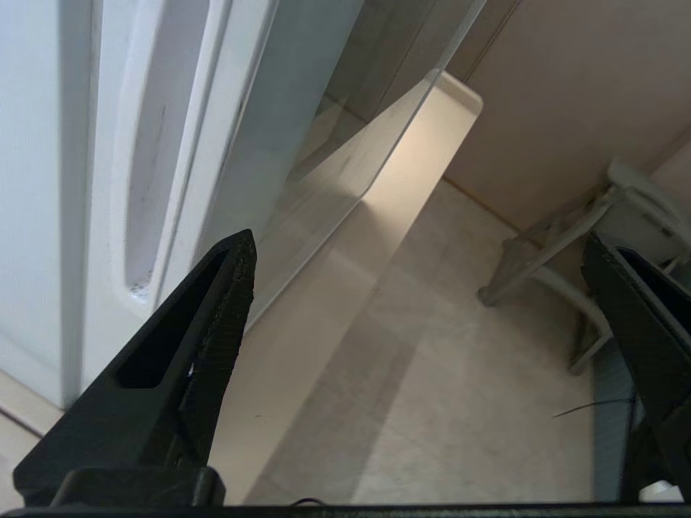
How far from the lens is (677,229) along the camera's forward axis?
1.577 m

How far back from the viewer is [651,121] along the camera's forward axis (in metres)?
1.777

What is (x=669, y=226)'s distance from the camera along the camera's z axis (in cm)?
157.6

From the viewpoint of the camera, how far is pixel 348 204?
508 mm

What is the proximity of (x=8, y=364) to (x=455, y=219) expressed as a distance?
216.1 cm

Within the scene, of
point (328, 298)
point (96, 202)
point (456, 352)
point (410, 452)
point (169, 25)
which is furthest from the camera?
point (456, 352)

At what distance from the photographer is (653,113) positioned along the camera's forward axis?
1758mm

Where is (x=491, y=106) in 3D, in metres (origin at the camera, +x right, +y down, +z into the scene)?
(0.662, -0.687, 2.063)

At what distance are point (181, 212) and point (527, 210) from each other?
2.326 meters

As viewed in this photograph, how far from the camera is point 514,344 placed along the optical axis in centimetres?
192.7

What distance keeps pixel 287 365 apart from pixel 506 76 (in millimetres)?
1956

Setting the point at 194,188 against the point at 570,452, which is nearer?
the point at 194,188

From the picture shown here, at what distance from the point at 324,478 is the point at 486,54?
1.774 meters

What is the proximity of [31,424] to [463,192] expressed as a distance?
2.297 meters

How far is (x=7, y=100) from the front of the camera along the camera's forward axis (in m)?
0.150

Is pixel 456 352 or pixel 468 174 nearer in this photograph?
pixel 456 352

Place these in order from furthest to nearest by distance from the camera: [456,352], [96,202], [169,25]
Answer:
[456,352], [96,202], [169,25]

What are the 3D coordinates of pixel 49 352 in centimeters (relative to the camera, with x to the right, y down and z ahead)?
(-15.0, 4.8, 24.7)

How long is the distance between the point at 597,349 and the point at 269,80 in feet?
7.018

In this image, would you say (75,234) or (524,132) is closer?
(75,234)

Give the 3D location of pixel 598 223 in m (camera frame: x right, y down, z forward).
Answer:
(0.961, -0.136, 1.697)

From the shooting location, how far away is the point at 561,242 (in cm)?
178.5

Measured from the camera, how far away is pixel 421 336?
172.6cm
